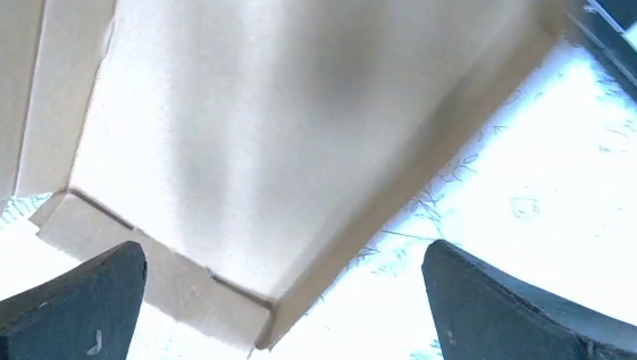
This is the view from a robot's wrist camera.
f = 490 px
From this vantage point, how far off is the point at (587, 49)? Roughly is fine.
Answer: Relative to the camera, the point at (587, 49) sits at a depth of 243 mm.
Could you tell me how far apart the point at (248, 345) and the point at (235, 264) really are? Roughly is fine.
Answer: Between the point at (248, 345) and the point at (235, 264), the distance is 44 mm.
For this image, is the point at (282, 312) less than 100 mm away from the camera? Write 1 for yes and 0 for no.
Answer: 0
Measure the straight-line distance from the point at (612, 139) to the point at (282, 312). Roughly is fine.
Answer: The point at (282, 312) lies at a distance from the point at (612, 139) of about 193 mm.
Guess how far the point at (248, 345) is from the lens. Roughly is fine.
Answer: The point at (248, 345) lies at roughly 258 mm from the camera.
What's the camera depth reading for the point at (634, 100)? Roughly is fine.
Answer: The camera sees the point at (634, 100) at a depth of 243 mm.
